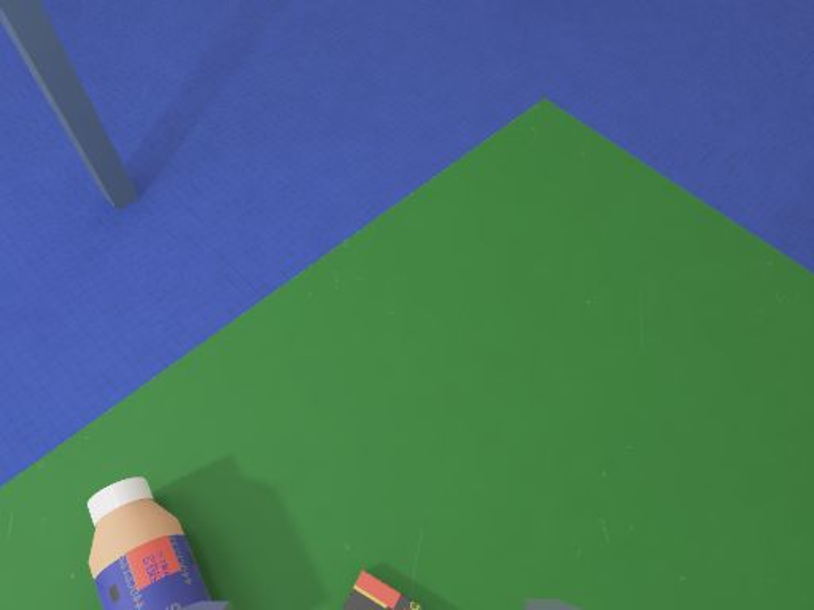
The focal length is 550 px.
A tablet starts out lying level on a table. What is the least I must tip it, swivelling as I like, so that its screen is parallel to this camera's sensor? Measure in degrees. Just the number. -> 31
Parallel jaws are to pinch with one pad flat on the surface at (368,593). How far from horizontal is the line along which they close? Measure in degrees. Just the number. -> 90
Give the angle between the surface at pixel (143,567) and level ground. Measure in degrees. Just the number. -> 13
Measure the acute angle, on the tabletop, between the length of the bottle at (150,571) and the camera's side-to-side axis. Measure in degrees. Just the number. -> 58
